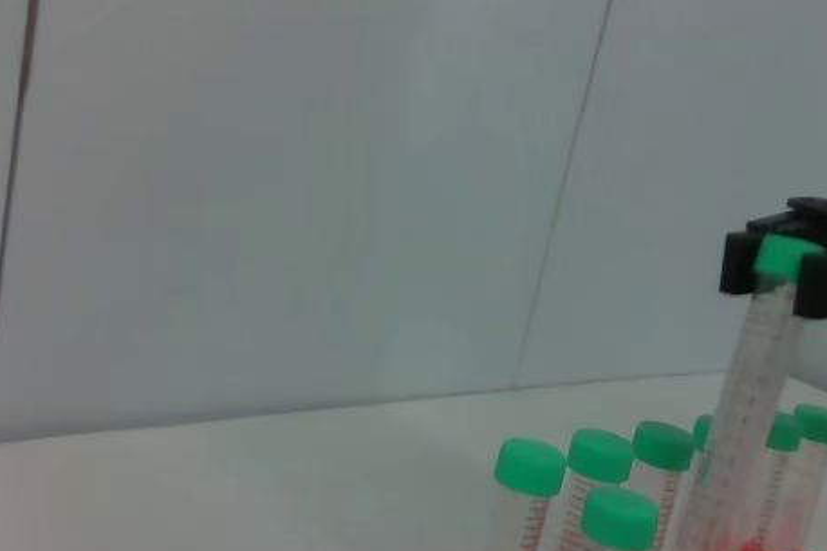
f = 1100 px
Question: Along the viewing direction, how far away is the green cap near (622, 521)?
Answer: 30.4 cm

Question: From this photo, how wide is the green cap near (622, 521)?
Answer: 2.0 cm

